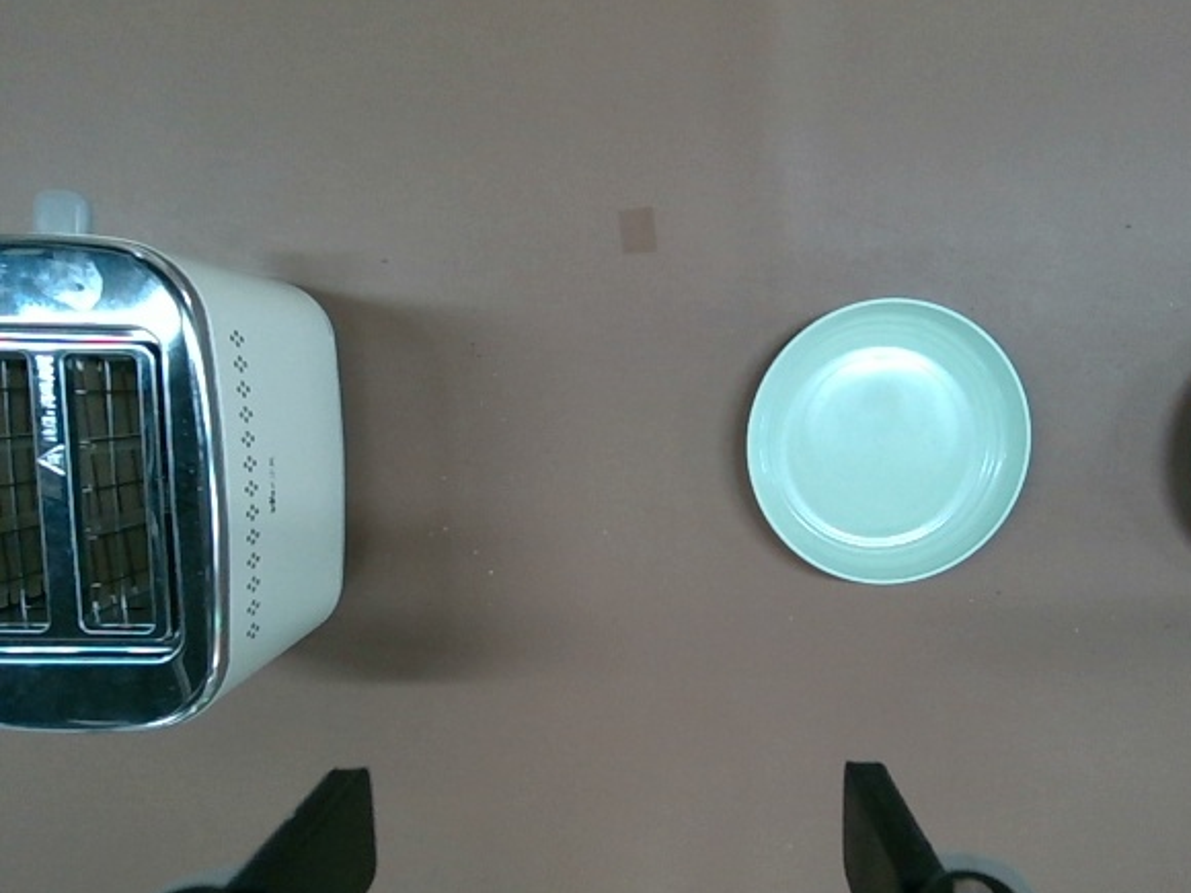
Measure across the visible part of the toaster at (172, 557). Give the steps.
Real span ~ 23.3 cm
Edge pixels: (172, 257), (172, 723)
Span in the image = 723 - 257 = 466 px
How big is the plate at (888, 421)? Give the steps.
Real span ~ 20.1 cm
Edge pixels: (889, 298), (889, 584)
Span in the image = 584 - 298 = 286 px
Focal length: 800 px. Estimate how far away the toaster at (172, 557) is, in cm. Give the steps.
Distance from the camera = focal length * real span / span in the image = 800 * 23.3 / 466 = 40.0 cm
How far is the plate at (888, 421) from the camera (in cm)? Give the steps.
Distance from the camera = focal length * real span / span in the image = 800 * 20.1 / 286 = 56.2 cm
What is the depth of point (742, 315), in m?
0.562
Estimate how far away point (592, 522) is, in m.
0.579
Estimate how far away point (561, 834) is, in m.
0.608
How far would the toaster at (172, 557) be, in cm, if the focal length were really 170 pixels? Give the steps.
Distance from the camera = focal length * real span / span in the image = 170 * 23.3 / 466 = 8.5 cm
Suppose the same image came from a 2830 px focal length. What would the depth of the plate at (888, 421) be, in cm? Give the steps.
Distance from the camera = focal length * real span / span in the image = 2830 * 20.1 / 286 = 198.9 cm
